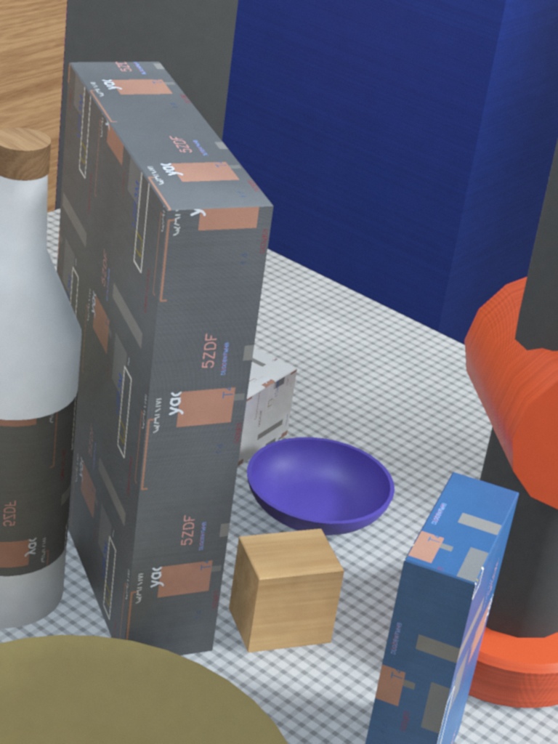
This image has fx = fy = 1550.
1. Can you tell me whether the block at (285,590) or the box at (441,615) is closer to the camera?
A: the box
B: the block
A
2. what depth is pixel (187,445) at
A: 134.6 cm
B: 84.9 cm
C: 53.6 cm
B
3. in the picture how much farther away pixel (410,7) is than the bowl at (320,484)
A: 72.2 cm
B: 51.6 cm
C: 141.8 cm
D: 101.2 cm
D
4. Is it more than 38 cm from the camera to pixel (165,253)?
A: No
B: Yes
B
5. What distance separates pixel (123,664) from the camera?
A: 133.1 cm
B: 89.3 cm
B
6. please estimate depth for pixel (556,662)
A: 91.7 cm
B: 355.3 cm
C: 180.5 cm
A
